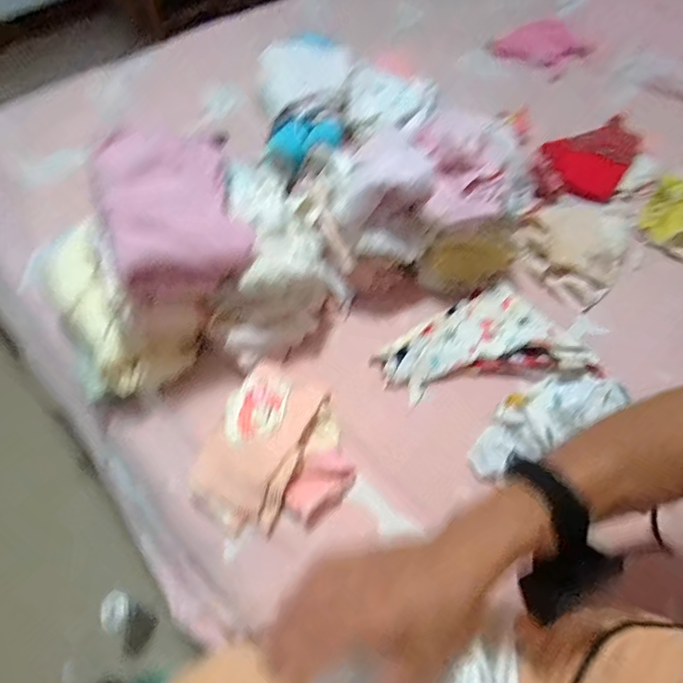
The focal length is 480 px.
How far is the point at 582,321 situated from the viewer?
646 millimetres

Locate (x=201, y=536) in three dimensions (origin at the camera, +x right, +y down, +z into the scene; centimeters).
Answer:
(-16.4, 22.9, 56.3)

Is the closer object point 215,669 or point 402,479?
point 215,669

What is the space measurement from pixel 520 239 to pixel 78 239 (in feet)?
2.068

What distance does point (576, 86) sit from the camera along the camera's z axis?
39.34 inches

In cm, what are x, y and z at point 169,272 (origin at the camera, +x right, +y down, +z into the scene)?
(-18.6, -7.5, 51.8)

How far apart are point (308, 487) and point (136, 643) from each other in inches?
21.11

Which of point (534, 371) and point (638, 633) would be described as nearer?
point (638, 633)

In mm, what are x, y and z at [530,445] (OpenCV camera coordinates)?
(196, 108, 499)

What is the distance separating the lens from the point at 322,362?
618 millimetres

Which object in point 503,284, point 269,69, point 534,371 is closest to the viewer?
point 534,371

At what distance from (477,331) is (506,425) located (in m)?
0.138

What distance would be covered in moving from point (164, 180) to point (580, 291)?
1.810ft

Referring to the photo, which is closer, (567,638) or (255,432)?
(567,638)

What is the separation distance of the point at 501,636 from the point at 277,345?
15.03 inches

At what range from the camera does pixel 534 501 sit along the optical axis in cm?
31.6

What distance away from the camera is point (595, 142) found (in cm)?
83.7

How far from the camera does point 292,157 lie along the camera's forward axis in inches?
30.12

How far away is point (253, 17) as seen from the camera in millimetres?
1410

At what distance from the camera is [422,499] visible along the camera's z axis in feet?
1.700

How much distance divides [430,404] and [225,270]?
288 mm

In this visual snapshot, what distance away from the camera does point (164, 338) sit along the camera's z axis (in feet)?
1.932

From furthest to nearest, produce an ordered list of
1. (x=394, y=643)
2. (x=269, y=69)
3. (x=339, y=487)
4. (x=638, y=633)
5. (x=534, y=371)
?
(x=269, y=69)
(x=534, y=371)
(x=339, y=487)
(x=638, y=633)
(x=394, y=643)
